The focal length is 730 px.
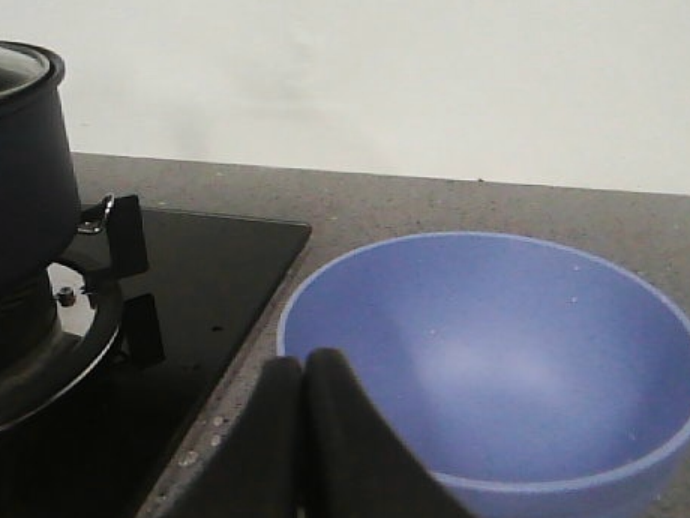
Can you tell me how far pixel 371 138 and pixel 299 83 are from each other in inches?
2.83

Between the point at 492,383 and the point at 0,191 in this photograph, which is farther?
the point at 492,383

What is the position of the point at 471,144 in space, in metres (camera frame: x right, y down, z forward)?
(0.097, -0.088, 0.564)

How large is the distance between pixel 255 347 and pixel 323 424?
29.7 centimetres

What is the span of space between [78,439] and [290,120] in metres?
0.334

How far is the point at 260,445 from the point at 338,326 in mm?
240

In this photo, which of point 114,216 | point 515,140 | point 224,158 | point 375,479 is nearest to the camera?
point 375,479

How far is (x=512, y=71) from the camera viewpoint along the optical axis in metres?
0.528

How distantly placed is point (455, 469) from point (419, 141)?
0.325 m

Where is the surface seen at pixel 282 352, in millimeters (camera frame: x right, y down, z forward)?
(-22, 33, 264)

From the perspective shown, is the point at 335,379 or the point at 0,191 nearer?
the point at 335,379

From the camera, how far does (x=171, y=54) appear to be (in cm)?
58.0

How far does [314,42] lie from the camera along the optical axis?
1.802ft

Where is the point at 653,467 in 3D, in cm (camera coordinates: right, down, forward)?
(8.5, 5.7, 21.4)

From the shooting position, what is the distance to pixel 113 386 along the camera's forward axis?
1.155 feet

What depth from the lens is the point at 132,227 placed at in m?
0.406

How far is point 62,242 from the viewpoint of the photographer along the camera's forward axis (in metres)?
0.335

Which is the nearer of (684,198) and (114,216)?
(114,216)

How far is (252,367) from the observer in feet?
1.218

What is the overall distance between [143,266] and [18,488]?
15.1cm

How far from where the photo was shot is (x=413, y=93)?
0.553 meters

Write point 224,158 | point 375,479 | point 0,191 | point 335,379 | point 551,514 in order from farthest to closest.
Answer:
point 224,158 > point 0,191 > point 551,514 > point 335,379 > point 375,479

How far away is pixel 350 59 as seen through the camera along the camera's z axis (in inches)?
21.65
